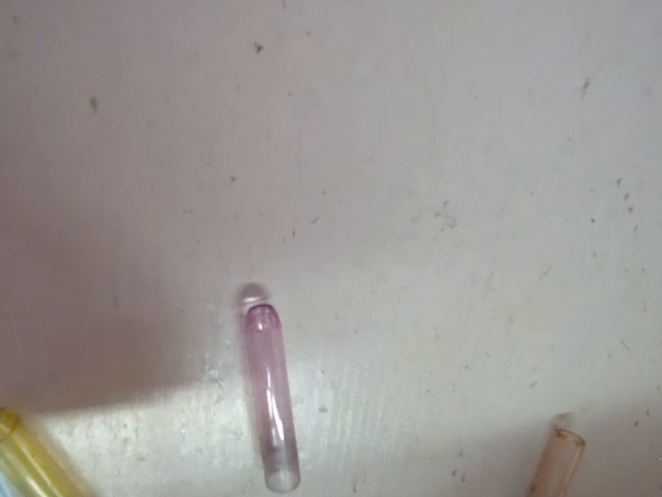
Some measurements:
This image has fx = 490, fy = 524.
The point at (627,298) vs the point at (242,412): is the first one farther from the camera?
Yes.

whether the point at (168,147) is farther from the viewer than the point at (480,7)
No.

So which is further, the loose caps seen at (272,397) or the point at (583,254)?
The point at (583,254).

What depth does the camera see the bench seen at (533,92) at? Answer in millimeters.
145 millimeters.

